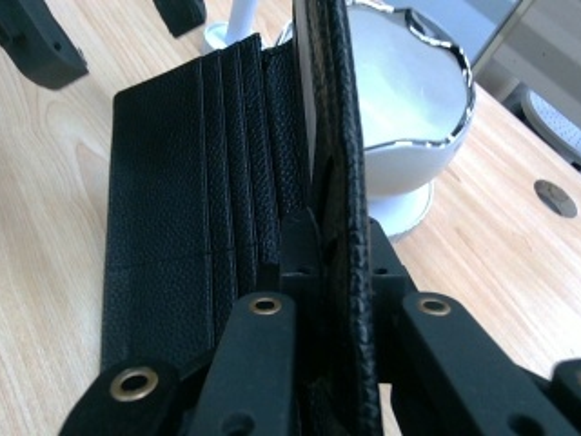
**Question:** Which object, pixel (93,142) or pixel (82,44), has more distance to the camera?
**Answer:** pixel (82,44)

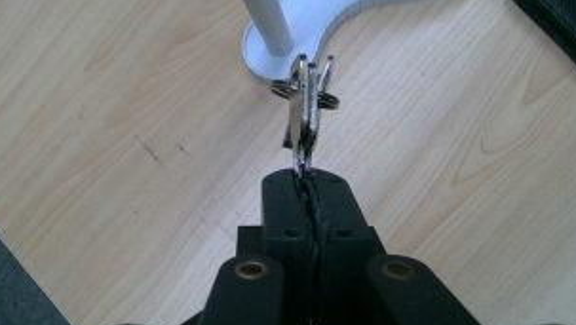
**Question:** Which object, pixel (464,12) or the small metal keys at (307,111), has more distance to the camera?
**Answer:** pixel (464,12)

